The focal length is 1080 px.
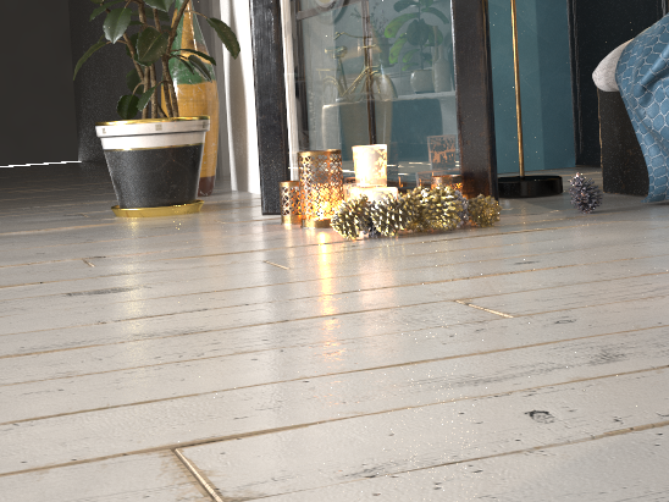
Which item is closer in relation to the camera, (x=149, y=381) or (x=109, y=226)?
(x=149, y=381)

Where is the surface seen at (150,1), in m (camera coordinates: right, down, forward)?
(-0.53, -0.71, 3.04)

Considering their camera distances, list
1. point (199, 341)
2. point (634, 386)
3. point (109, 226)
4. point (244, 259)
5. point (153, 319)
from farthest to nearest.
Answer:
point (109, 226) → point (244, 259) → point (153, 319) → point (199, 341) → point (634, 386)

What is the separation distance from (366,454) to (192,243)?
5.34ft

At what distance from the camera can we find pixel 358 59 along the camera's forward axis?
2795 mm

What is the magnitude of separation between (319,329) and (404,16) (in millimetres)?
1513

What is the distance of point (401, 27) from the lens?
274 cm

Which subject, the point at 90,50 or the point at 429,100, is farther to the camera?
the point at 90,50

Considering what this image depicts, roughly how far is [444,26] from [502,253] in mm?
888

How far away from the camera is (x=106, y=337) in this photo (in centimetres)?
142

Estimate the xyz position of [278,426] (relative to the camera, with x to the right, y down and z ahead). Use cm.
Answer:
(-5, 15, 97)

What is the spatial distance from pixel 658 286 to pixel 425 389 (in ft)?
2.06

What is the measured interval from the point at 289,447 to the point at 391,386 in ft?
0.67

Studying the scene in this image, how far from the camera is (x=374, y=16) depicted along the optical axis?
9.06 ft

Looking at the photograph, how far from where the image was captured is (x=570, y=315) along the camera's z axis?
4.61 feet

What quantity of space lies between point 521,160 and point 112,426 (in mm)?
2401

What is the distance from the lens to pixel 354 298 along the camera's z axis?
5.30 ft

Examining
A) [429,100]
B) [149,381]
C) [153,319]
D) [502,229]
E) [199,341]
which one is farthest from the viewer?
[429,100]

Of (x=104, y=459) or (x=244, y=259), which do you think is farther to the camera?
(x=244, y=259)

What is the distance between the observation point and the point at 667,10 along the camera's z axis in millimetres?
3803

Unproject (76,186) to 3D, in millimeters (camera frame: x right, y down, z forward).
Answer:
(-1274, -318, 5280)

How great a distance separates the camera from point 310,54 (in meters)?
2.84

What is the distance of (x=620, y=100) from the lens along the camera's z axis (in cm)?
300
